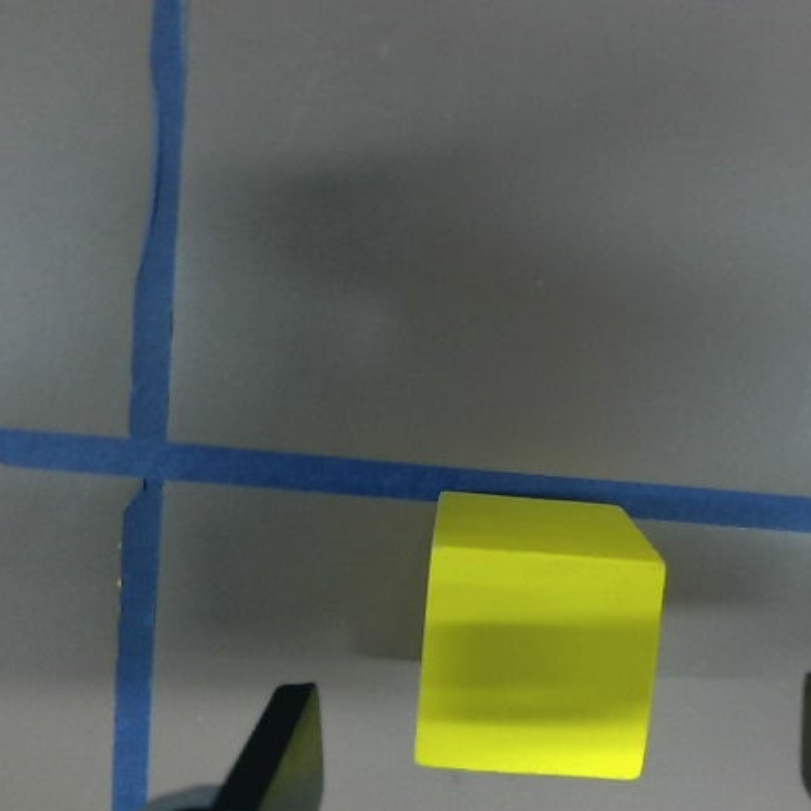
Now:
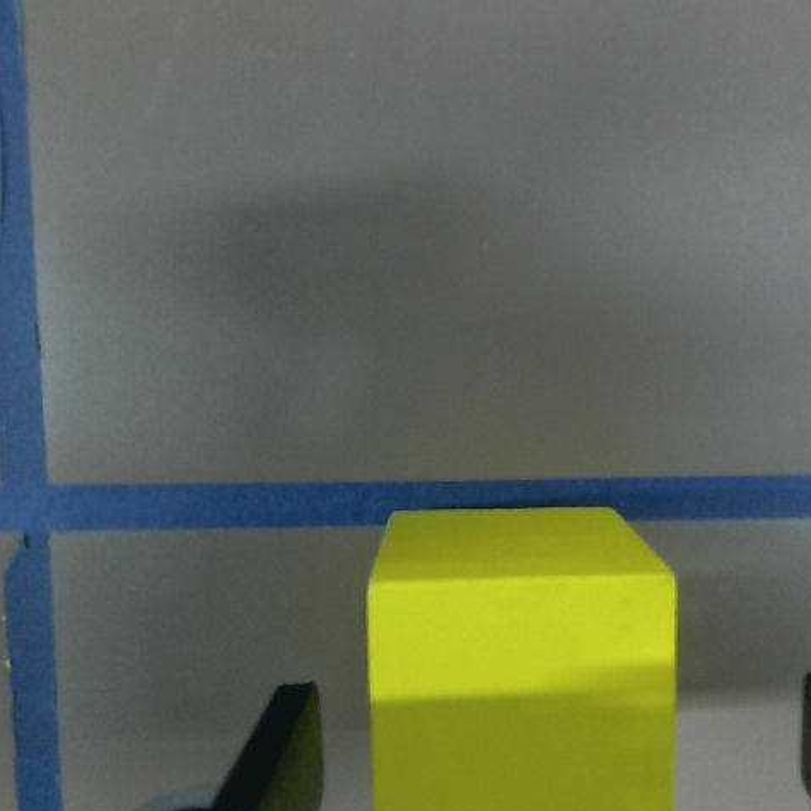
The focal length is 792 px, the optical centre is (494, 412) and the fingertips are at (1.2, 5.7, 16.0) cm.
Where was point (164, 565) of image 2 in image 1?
[253, 517]
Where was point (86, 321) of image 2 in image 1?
[210, 313]
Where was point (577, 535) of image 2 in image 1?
[591, 525]
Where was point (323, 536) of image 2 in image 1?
[383, 506]
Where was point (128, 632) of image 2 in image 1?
[217, 568]
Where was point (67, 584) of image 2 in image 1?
[173, 525]
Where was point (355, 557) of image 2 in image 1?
[409, 527]
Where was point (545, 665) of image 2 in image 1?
[559, 621]
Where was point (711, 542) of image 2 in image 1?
[697, 542]
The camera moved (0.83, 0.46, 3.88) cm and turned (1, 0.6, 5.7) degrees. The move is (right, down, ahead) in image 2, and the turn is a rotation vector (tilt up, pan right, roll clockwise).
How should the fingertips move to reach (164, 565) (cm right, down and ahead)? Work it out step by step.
Match in image 1: (253, 517)
Lens distortion: small
Without the rotation = (253, 517) rotated by (-1, -0.6, -5.7) degrees = (256, 555)
Shift in x = 256 - 164 = 92 px
Pixels from centre = 256 - 494 = -238 px
Depth = (focal length · move right - pixels from centre · move ahead) / shift = (792 · 0.83 - (-238) · 3.88) / 92 = (657.36 - (-923.44)) / 92 = 1580.8 / 92 = 17.2 cm
Right of the camera = (x - centre x) · depth / focal length = (164 - 494) · 17.2 / 792 = -7.2 cm
Down from the camera = (y - centre y) · depth / focal length = (565 - 412) · 17.2 / 792 = 3.3 cm
From the fingertips = (right, down, depth) - fingertips = (-7.2, 3.3, 17.2) - (1.2, 5.7, 16.0) = (-8.4, -2.4, 1.2) cm
Would closing now pinch that exact spot? no
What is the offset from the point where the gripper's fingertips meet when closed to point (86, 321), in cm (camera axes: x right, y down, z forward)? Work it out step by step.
Match in image 1: (210, 313)
Lens distortion: small
Without the rotation = (210, 313) rotated by (-1, -0.6, -5.7) degrees = (193, 356)
Shift in x = 193 - 86 = 107 px
Pixels from centre = 193 - 494 = -301 px
Depth = (focal length · move right - pixels from centre · move ahead) / shift = (792 · 0.83 - (-301) · 3.88) / 107 = (657.36 - (-1167.88)) / 107 = 1825.24 / 107 = 17.1 cm
Right of the camera = (x - centre x) · depth / focal length = (86 - 494) · 17.1 / 792 = -8.8 cm
Down from the camera = (y - centre y) · depth / focal length = (321 - 412) · 17.1 / 792 = -2.0 cm
From the fingertips = (right, down, depth) - fingertips = (-8.8, -2.0, 17.1) - (1.2, 5.7, 16.0) = (-10.0, -7.7, 1.1) cm
Would closing now pinch that exact spot? no
